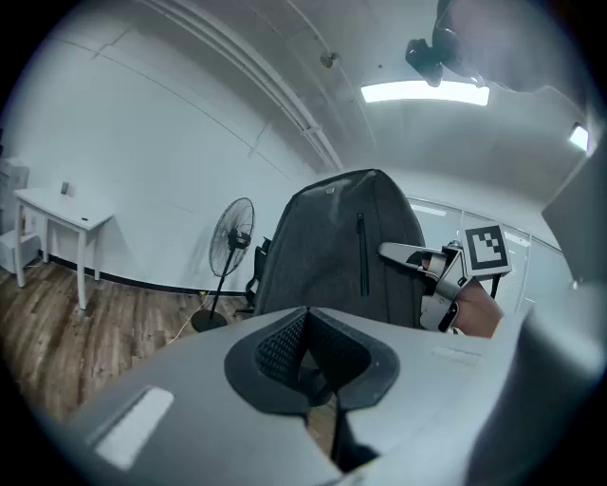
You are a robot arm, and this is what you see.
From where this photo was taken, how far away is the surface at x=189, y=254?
I'd say 54.8 inches.

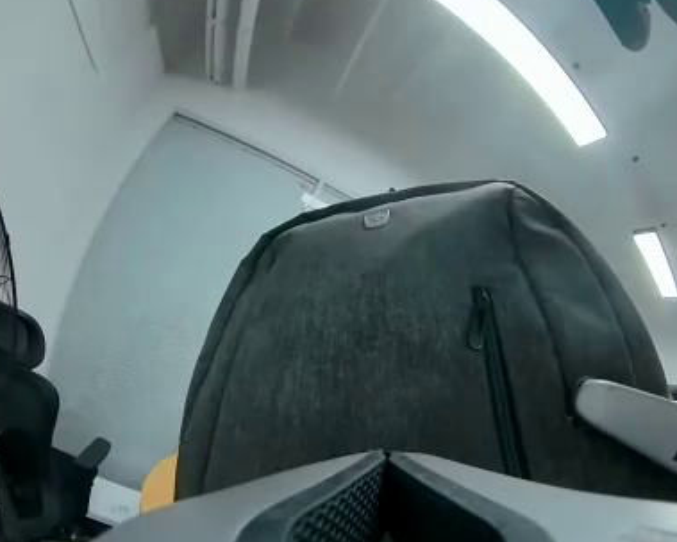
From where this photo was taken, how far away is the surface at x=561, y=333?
I'd say 5.0 inches.

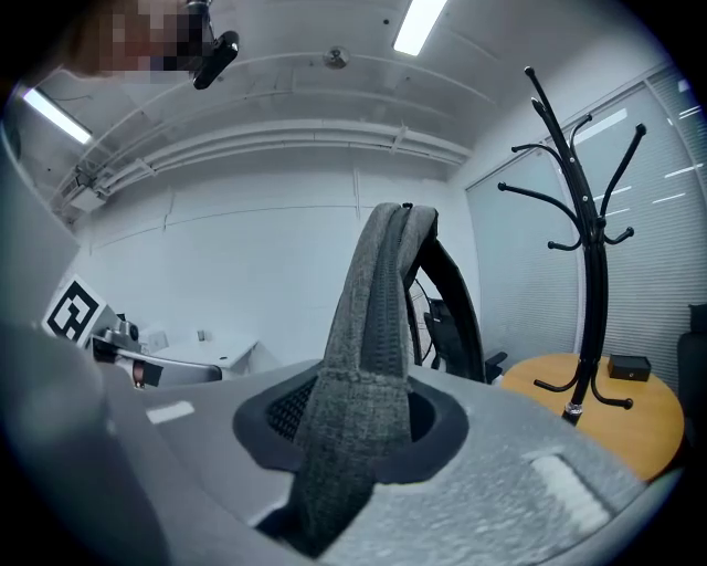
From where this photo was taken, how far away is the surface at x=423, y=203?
I'd say 72.1 inches.

